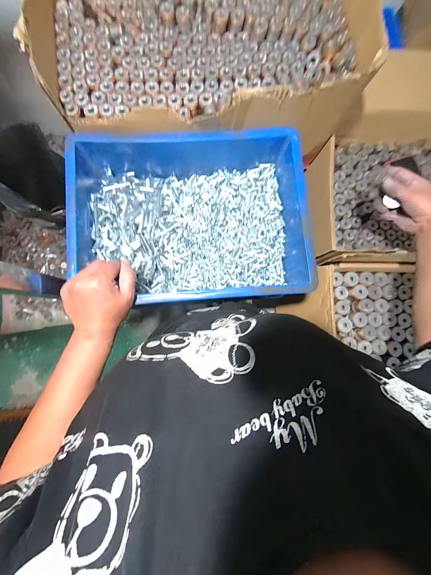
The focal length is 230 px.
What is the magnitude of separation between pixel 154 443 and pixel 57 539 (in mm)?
80

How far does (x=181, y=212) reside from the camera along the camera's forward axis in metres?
0.497

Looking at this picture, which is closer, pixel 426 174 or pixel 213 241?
pixel 213 241

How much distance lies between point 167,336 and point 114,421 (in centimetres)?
9.3

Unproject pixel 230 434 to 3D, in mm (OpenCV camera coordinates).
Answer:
(11, 109, 172)

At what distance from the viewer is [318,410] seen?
0.183 m

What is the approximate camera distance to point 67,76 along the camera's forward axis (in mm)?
368

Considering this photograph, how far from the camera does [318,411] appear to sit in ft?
0.599

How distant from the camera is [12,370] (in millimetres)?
1251

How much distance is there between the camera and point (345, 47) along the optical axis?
1.361ft

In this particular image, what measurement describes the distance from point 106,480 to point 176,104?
0.490 metres

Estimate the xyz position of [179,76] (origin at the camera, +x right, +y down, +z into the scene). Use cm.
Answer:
(-6.0, -35.0, 38.3)

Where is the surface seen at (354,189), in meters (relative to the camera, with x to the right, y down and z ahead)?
(0.344, -0.243, 0.575)

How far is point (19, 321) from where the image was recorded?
1266mm

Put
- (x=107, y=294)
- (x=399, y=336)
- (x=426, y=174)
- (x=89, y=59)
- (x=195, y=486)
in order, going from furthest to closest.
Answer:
1. (x=426, y=174)
2. (x=399, y=336)
3. (x=89, y=59)
4. (x=107, y=294)
5. (x=195, y=486)

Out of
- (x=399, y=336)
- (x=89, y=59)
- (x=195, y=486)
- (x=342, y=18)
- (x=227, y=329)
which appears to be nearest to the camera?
(x=195, y=486)

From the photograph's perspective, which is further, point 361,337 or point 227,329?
point 361,337

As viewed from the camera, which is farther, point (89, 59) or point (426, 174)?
point (426, 174)

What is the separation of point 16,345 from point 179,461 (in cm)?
156.9

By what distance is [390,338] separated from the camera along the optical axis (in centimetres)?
53.5

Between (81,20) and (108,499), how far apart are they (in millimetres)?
638

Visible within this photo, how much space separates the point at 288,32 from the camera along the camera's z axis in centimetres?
39.7

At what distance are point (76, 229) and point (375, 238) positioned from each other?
0.634 meters
